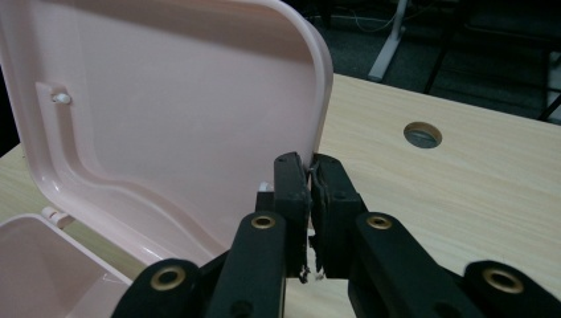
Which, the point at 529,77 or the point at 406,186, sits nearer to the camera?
the point at 406,186

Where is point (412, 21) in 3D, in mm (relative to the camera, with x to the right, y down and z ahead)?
(793, -819, 1713)

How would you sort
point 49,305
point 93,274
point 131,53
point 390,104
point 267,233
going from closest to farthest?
1. point 267,233
2. point 131,53
3. point 49,305
4. point 93,274
5. point 390,104

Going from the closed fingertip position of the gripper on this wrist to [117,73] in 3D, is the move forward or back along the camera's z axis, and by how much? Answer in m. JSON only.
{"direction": "forward", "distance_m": 0.083}

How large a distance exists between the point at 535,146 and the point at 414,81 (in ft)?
3.731

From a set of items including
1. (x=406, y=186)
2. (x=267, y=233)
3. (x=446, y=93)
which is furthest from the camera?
(x=446, y=93)

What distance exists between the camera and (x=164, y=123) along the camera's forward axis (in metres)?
0.189

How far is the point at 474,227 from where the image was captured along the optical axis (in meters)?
0.312

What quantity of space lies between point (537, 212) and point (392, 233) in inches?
14.23

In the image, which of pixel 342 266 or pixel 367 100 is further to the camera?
pixel 367 100

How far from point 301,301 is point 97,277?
0.215 m

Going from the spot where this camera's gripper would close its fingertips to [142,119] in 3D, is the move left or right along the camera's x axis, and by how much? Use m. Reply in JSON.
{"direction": "left", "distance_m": 0.103}

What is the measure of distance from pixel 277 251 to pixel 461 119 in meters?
0.438

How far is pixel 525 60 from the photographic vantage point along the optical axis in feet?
4.727

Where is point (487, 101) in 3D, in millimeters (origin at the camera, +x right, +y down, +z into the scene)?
(939, -258, 1290)

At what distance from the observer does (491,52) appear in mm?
1498

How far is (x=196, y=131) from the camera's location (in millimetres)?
181

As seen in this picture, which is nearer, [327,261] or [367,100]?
[327,261]

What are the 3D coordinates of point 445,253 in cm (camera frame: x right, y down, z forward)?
(17.2, 9.9, 29.7)

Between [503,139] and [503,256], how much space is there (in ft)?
0.550

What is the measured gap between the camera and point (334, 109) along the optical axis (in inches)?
17.19

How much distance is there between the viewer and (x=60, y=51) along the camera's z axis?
20.2 centimetres

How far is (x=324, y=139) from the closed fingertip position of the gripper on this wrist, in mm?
296

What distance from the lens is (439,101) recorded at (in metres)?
0.433

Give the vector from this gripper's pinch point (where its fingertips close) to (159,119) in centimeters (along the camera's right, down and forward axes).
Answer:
(-8.9, -3.2, 7.8)

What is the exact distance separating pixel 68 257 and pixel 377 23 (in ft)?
6.273

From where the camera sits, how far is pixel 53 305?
0.878ft
